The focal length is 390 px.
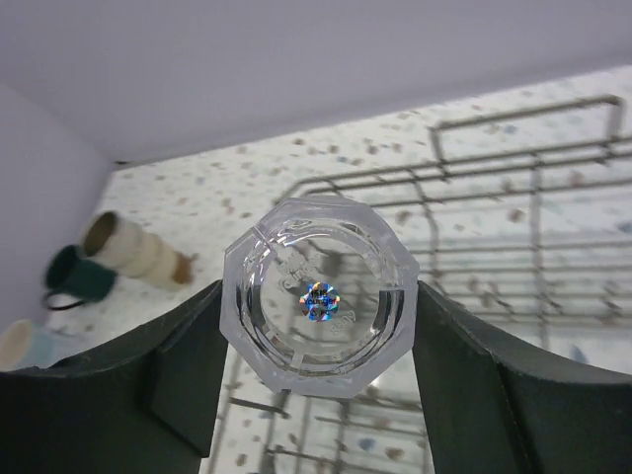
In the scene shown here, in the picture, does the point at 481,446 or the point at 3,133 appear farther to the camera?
the point at 3,133

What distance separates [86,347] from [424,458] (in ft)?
1.971

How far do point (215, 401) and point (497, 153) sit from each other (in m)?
0.510

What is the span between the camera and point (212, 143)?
798 mm

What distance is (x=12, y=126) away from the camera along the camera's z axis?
0.762m

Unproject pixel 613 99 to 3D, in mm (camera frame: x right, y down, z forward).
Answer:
(367, -182, 485)

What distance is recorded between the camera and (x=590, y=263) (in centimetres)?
41.5

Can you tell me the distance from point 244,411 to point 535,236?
42.2 centimetres

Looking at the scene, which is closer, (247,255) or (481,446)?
(481,446)

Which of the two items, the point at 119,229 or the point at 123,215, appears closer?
the point at 119,229

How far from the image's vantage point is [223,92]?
67.9 centimetres

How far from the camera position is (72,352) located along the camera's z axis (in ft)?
2.158

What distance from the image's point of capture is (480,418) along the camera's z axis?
7.6 cm

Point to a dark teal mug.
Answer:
[74,277]

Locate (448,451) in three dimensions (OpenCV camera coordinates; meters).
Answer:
(0.031, 0.052, 0.096)

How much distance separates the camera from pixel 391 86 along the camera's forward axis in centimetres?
60.9

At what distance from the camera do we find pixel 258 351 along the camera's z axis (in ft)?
0.408

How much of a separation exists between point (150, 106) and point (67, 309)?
1.407 feet
